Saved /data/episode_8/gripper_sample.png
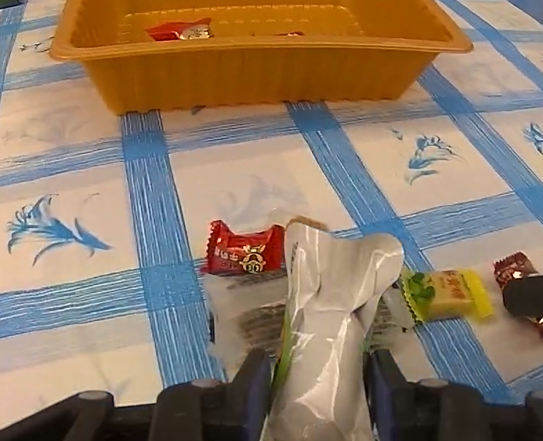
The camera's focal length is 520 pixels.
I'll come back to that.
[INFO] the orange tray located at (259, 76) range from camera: 33 centimetres
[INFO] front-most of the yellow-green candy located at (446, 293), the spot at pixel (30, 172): the yellow-green candy located at (446, 293)
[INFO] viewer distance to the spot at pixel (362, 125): 35 centimetres
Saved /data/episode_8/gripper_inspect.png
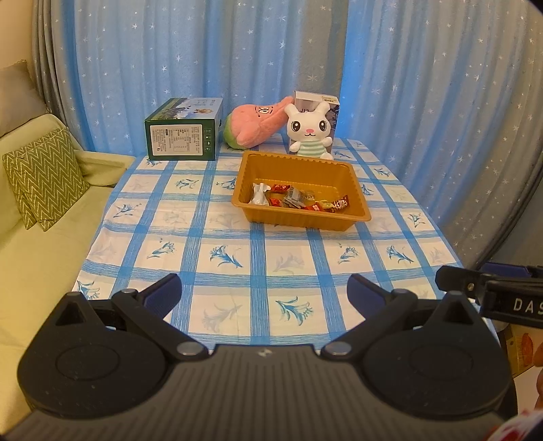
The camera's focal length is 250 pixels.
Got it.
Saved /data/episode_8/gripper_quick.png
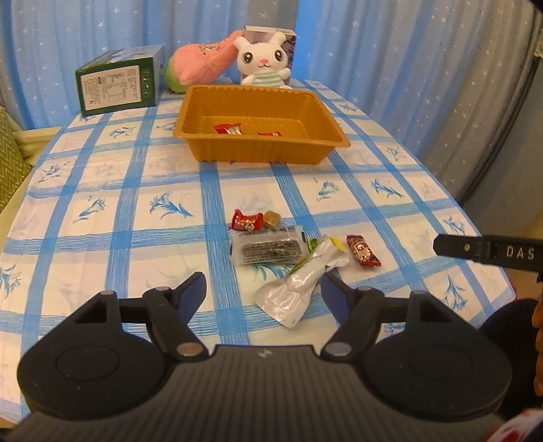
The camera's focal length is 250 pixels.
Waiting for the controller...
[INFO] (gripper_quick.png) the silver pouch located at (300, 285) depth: 25 centimetres
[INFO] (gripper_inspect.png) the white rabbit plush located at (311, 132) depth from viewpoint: 67 centimetres
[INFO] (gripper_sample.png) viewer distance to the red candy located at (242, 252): 24 centimetres
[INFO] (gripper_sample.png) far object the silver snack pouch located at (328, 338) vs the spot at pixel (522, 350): the spot at pixel (522, 350)
